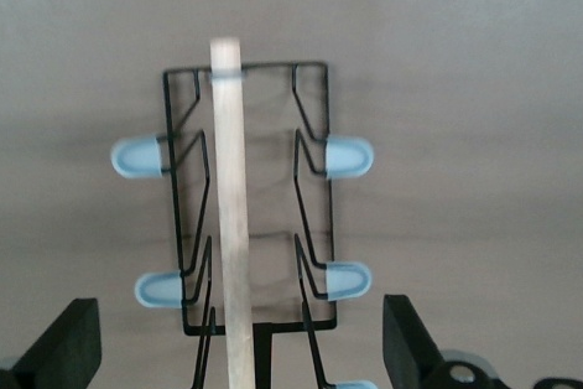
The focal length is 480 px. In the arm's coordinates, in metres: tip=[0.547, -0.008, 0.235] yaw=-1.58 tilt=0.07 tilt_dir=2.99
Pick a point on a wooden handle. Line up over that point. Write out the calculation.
Wooden handle: pixel (232, 218)
Going straight down, the gripper lands at: (264, 154)
Gap right in the image ~ -0.011 m
Gap up in the image ~ 0.007 m, ignoring height (the point only appears below the landing spot because of the viewpoint)
Image right, in the arm's axes = (cos(yaw), sin(yaw)) = (cos(-1.58), sin(-1.58)) = (-0.009, -1.000)
Image up, in the arm's axes = (-sin(yaw), cos(yaw)) = (1.000, -0.009)
Move = gap right * image right + gap up * image up = -0.011 * (-0.009, -1.000) + 0.007 * (1.000, -0.009) = (0.007, 0.011) m
Goal = tip + move = (0.547, -0.008) + (0.007, 0.011) = (0.554, 0.003) m
Length of the move = sqrt(0.007**2 + 0.011**2) = 0.013 m
Lined up before the move (within 0.02 m)? 0.013 < 0.02, so yes
